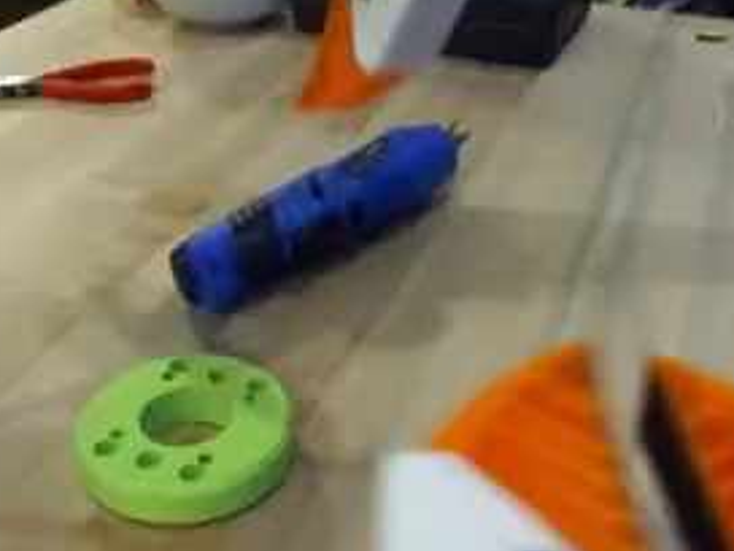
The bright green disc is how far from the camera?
Its depth is about 422mm.
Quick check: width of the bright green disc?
My estimate is 86mm.
